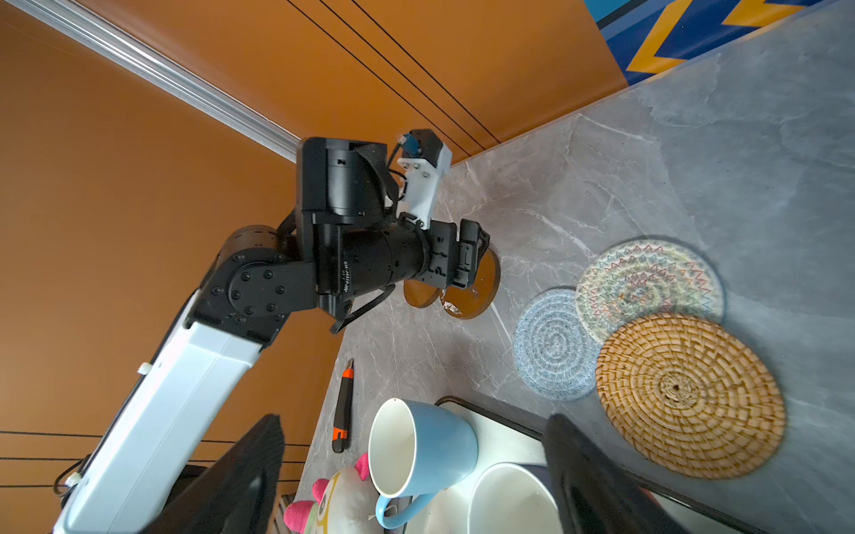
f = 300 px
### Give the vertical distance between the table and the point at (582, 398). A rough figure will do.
about 0 mm

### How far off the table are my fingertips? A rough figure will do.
about 249 mm

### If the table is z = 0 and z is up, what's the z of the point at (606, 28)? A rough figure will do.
about 64 mm

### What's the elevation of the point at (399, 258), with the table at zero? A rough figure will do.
about 179 mm

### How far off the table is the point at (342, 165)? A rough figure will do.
about 264 mm

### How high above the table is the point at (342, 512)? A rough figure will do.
about 72 mm

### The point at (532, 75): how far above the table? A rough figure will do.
about 62 mm

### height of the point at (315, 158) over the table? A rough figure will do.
about 281 mm

